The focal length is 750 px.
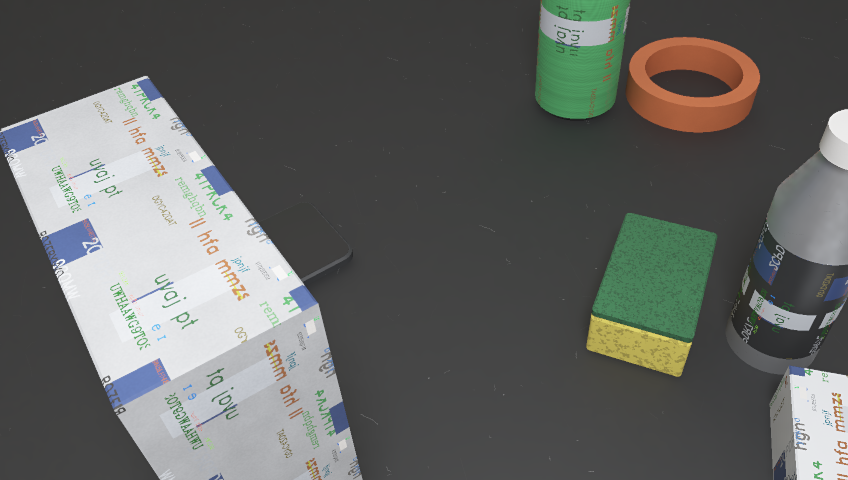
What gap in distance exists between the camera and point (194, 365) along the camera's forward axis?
0.204 metres

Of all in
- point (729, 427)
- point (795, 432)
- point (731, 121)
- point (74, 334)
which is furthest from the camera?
point (731, 121)

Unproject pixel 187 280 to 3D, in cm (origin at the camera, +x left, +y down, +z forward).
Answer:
(7.1, 1.2, 22.6)

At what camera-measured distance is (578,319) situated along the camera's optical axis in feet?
1.525

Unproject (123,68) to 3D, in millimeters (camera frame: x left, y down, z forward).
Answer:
(282, -161, 702)

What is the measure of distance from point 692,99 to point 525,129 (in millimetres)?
129

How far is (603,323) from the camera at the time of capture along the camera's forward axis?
1.391 feet

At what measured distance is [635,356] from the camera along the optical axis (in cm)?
43.2

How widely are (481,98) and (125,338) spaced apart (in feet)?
1.534

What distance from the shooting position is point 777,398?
40.1 centimetres

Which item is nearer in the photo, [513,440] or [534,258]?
[513,440]

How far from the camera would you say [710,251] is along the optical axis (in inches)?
17.53

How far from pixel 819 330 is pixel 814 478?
89mm

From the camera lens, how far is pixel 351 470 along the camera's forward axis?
11.27 inches

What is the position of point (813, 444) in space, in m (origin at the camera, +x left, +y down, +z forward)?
(-0.186, 0.097, 0.356)

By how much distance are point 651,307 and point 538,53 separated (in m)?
0.255

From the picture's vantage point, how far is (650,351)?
42.4 cm

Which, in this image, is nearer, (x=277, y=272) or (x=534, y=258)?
(x=277, y=272)

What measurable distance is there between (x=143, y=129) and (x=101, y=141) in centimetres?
1.6

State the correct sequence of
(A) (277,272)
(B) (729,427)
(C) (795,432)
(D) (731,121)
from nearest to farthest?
(A) (277,272)
(C) (795,432)
(B) (729,427)
(D) (731,121)

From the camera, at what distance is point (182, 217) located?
245mm

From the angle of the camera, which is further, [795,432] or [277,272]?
[795,432]

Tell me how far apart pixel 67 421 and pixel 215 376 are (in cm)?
27.7
